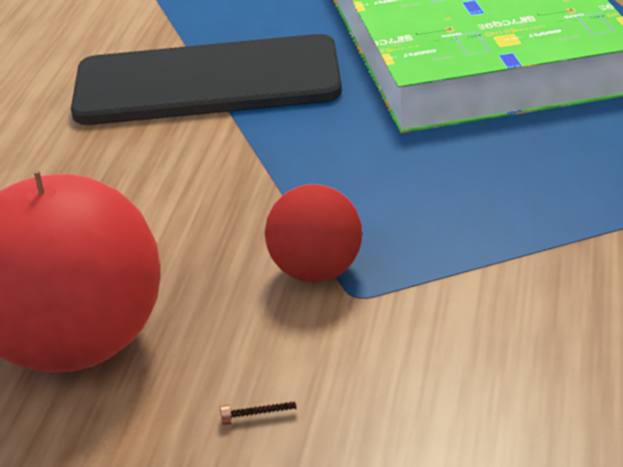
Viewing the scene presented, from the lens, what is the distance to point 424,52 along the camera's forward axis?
2.433 ft

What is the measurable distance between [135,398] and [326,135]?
0.215 meters

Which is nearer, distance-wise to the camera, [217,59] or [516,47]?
[516,47]

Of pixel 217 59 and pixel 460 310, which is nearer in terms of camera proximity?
pixel 460 310

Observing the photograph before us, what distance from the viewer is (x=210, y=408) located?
1.842 ft

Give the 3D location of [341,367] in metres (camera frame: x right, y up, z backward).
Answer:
(0.012, -0.055, -0.576)

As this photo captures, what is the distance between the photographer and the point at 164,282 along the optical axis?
0.635 meters

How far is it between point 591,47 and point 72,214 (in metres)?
0.312

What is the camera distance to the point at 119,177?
71.4 centimetres

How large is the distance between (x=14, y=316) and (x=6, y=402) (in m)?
0.049

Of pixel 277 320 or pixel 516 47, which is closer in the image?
pixel 277 320

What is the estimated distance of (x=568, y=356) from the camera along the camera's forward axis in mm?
571

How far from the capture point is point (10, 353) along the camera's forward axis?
1.831 ft

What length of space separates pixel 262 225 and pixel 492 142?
130mm

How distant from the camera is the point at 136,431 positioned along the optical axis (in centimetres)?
55.3

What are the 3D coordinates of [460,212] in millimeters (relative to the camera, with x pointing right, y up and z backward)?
(70, 10, -663)

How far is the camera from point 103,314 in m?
0.550
